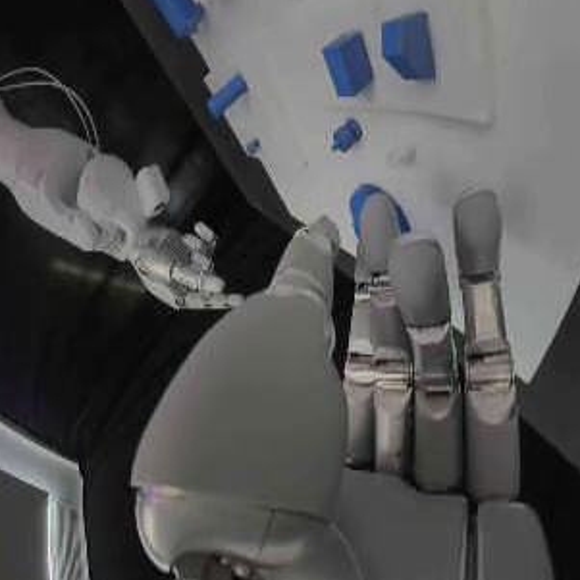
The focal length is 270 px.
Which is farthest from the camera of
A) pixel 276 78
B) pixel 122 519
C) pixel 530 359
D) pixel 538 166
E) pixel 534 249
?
pixel 122 519

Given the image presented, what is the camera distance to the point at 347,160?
213mm

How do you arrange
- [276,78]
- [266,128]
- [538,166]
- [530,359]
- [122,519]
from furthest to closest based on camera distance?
[122,519] → [266,128] → [276,78] → [530,359] → [538,166]

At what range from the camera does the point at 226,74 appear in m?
0.27

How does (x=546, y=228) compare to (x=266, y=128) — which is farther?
(x=266, y=128)

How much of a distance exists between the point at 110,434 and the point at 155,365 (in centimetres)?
51.0

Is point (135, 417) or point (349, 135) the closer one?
point (349, 135)

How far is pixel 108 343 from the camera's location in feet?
3.96

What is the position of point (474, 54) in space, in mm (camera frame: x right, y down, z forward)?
(71, -80, 75)

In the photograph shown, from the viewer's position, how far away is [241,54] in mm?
219

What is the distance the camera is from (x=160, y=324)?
1.30m

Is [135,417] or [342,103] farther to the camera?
[135,417]

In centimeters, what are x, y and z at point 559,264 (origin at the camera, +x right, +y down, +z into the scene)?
(14.7, -1.5, 9.6)

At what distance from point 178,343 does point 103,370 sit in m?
0.53

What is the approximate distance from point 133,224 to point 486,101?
368mm

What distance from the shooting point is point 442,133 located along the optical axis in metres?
0.12

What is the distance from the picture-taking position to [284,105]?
0.23m

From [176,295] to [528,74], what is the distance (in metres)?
0.38

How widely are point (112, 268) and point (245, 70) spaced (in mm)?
1184

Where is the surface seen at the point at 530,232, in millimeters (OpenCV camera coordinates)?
(131, -29, 105)

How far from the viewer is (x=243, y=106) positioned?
292 mm

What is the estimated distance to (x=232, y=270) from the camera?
44.92 inches

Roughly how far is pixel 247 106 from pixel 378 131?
0.613ft
